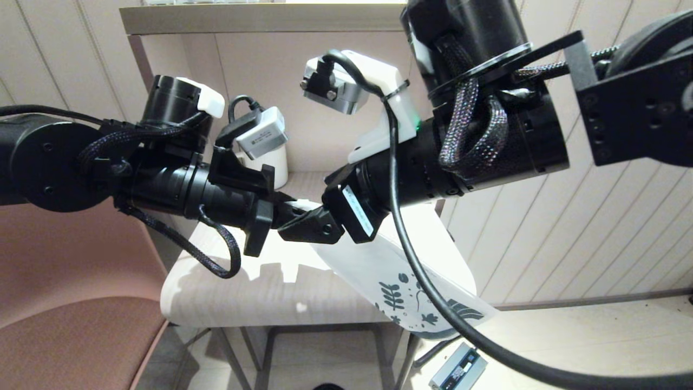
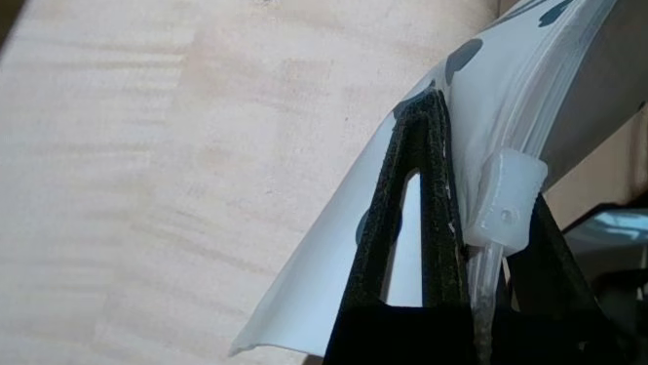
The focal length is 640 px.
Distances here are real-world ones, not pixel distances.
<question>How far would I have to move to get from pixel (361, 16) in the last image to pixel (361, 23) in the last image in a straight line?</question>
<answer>0.4cm</answer>
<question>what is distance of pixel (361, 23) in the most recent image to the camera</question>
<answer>27.3cm</answer>
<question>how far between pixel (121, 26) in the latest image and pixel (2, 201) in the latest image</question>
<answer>8.6cm</answer>
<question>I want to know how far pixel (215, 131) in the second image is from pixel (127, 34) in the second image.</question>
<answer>6.4cm</answer>
